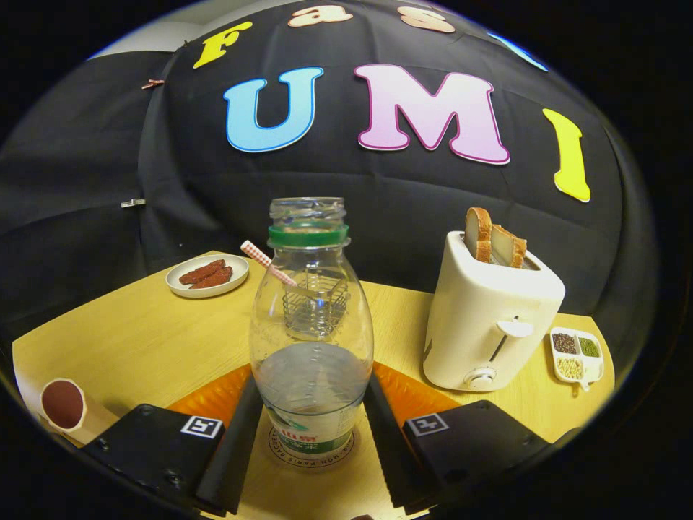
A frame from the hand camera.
> nearer the camera? point (263, 304) or point (382, 211)
Point (263, 304).
> nearer the camera? point (221, 357) or point (154, 398)
Point (154, 398).
> nearer the camera? point (430, 163) or point (421, 409)
Point (421, 409).
> From the camera, how far is point (506, 321)?
16.9 centimetres.
> What is the distance between point (430, 163) and point (421, 409), measured point to point?
50.2 centimetres.
